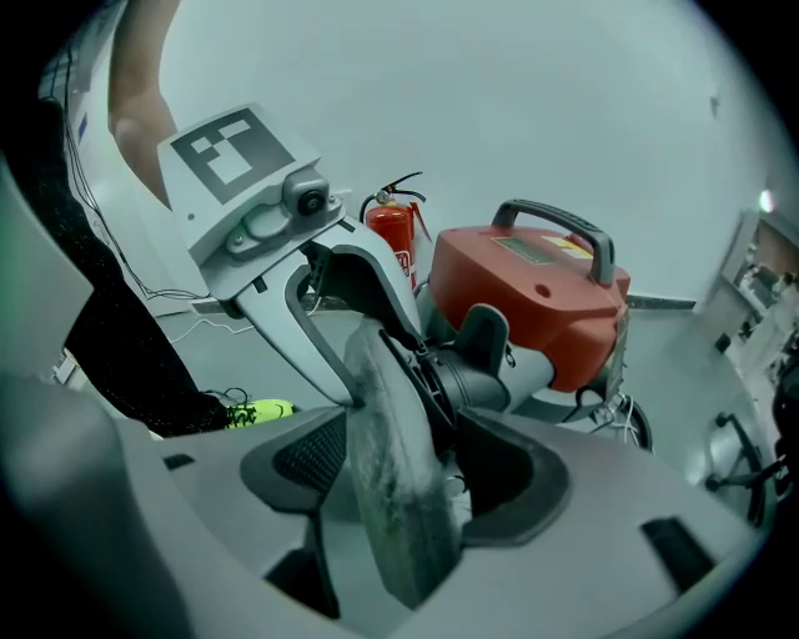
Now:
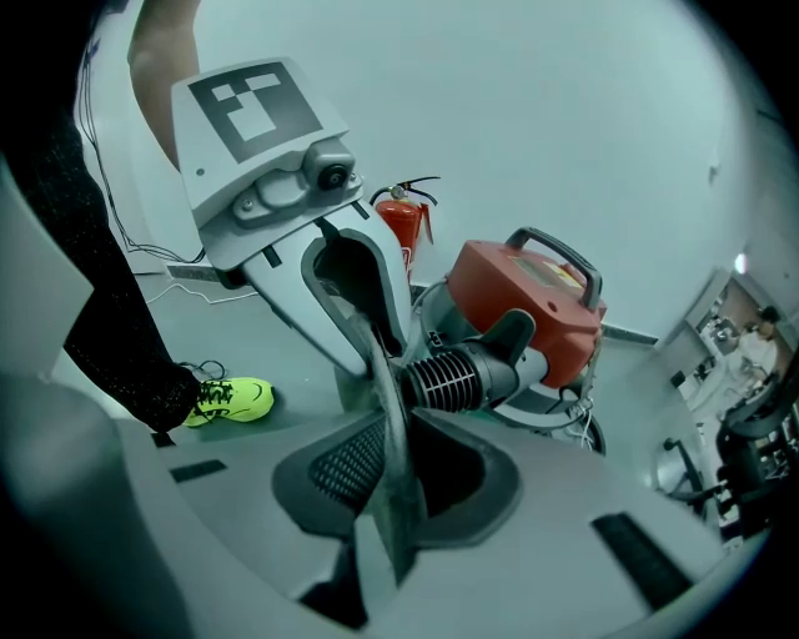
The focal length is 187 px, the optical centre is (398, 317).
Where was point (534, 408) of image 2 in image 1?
[549, 417]
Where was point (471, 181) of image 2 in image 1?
[459, 168]
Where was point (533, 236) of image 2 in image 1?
[521, 208]
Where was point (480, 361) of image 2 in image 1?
[447, 374]
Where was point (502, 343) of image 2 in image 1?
[479, 348]
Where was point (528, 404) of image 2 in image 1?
[539, 414]
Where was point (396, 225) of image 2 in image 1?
[388, 230]
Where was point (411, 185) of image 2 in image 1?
[395, 187]
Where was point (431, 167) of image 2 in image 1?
[415, 164]
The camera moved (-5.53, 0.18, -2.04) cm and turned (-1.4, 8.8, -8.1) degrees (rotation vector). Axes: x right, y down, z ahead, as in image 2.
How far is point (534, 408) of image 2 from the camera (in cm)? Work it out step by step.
Same point in image 1: (549, 417)
Lens distortion: too large to triangulate
Depth ~ 17.3 cm
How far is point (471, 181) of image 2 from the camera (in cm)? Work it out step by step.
Same point in image 1: (459, 168)
Lens distortion: too large to triangulate
Depth ~ 45.8 cm
